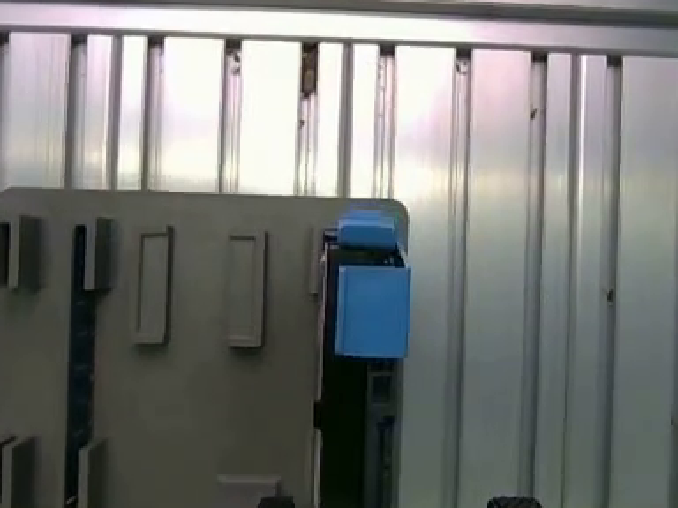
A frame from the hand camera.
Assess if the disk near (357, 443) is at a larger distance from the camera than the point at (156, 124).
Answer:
no
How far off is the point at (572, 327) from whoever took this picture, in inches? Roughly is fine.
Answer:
14
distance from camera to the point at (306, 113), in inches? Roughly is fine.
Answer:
15
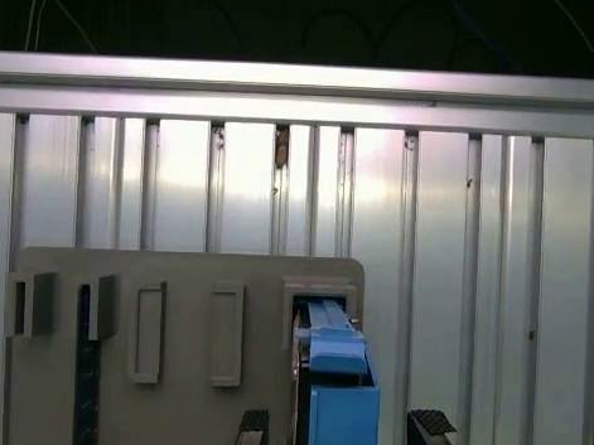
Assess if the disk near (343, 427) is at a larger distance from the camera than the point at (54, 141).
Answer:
no
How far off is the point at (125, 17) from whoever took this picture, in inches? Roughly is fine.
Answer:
45
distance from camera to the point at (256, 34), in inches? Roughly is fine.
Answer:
45
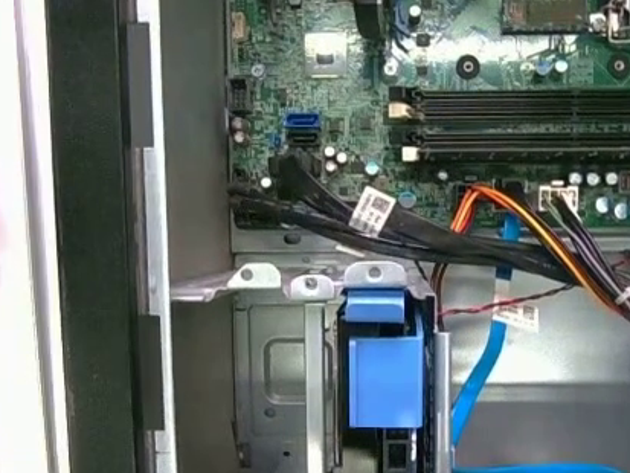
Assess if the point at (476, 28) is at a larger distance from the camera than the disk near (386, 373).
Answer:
yes
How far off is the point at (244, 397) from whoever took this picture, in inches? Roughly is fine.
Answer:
13
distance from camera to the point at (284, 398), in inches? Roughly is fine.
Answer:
13
